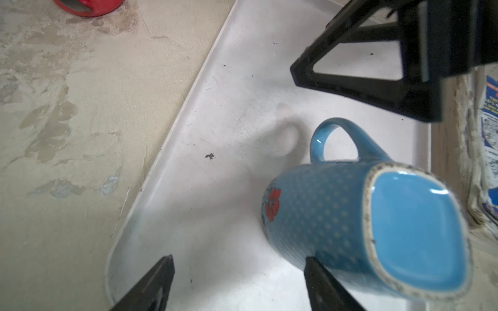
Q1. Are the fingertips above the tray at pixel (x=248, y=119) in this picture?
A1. no

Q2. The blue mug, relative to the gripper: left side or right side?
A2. right

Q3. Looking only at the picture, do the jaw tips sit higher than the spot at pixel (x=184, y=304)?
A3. yes

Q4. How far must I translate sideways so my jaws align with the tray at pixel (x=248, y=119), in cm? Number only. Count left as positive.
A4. -1.2

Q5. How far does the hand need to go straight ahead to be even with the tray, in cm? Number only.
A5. 12.2

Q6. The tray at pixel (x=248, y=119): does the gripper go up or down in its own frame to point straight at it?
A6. up

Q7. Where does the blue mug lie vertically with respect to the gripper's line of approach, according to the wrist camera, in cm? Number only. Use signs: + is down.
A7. -3.4

